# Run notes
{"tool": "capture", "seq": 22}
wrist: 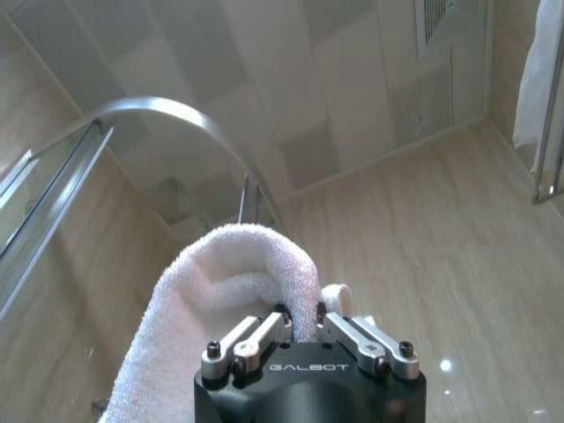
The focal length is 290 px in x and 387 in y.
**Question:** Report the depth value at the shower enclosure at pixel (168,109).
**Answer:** 1.01 metres

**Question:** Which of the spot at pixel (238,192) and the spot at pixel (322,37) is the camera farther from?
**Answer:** the spot at pixel (238,192)

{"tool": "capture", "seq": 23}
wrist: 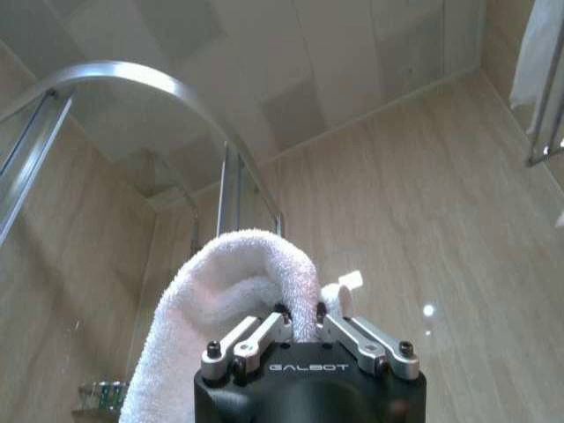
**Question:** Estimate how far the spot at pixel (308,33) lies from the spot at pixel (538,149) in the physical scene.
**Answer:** 0.85 metres

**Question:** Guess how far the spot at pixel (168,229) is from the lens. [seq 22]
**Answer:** 1.81 metres

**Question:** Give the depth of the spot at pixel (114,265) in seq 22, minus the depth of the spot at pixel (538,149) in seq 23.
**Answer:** 0.63 metres

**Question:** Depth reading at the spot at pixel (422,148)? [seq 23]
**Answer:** 1.27 metres

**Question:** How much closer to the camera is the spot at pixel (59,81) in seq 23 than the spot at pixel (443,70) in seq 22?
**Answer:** 0.37 metres

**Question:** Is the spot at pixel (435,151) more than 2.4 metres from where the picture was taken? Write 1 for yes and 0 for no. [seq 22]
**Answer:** 0

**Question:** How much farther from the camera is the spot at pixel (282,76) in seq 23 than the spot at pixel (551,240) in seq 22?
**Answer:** 0.31 metres

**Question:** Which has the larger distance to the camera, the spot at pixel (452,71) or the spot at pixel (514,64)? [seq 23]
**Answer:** the spot at pixel (452,71)

